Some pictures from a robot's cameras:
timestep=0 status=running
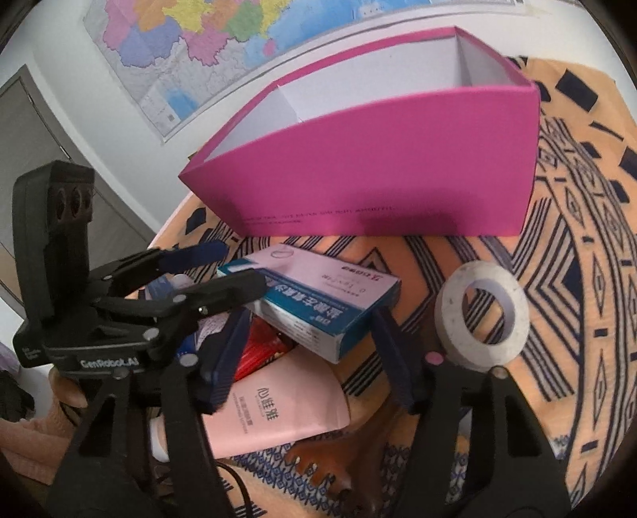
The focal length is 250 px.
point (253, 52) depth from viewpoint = 32.6 centimetres
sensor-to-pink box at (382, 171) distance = 13.2 centimetres
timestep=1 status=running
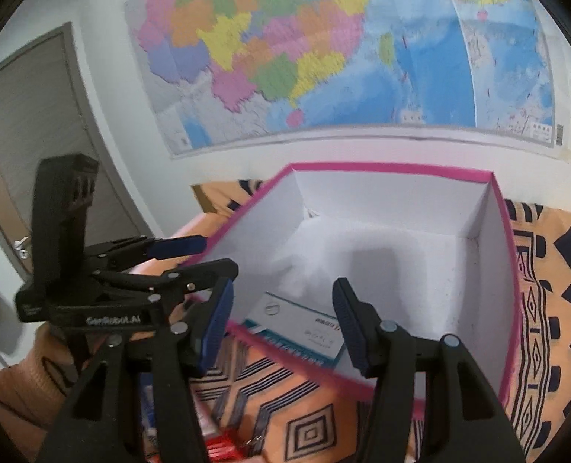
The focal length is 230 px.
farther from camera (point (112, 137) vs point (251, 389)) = point (112, 137)
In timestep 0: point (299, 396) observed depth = 12.4 centimetres
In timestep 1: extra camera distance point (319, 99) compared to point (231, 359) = 6.3 centimetres
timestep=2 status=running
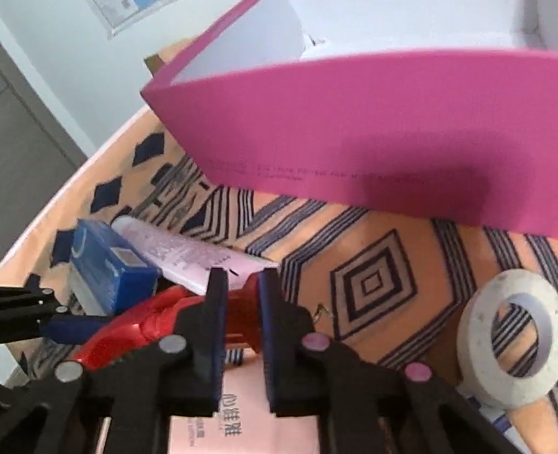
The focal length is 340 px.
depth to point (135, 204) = 32.5 centimetres
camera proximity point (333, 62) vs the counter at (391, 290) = point (333, 62)
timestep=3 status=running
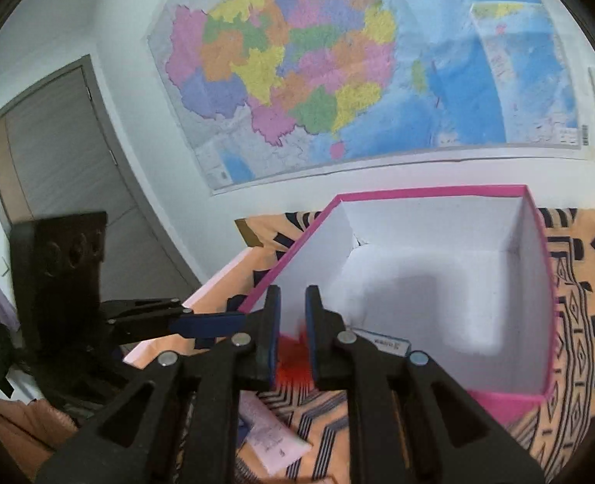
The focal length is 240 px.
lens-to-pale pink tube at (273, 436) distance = 18.4 centimetres
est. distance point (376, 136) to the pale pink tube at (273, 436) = 40.9 centimetres
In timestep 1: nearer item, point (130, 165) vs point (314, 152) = point (314, 152)
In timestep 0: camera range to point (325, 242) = 21.3 centimetres
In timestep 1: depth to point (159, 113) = 55.1 centimetres
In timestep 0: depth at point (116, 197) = 105.6 centimetres
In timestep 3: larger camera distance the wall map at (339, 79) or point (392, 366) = the wall map at (339, 79)
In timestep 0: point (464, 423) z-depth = 7.6 centimetres
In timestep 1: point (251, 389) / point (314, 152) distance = 35.2 centimetres
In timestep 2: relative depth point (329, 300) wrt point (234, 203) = -8.4 centimetres
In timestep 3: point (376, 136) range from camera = 32.1 centimetres
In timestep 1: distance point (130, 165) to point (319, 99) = 117.1 centimetres
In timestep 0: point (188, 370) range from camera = 6.1 centimetres
